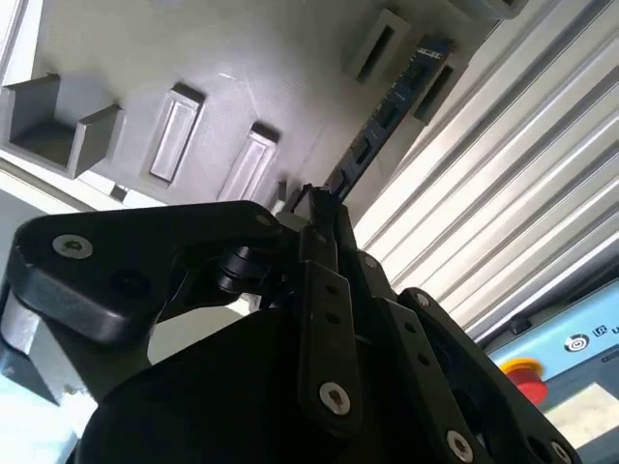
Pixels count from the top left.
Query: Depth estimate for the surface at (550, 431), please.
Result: The camera is 82 mm from the surface at (550, 431).
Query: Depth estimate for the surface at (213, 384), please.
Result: The camera is 64 mm from the surface at (213, 384).
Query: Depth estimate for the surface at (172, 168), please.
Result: The camera is 230 mm from the surface at (172, 168).
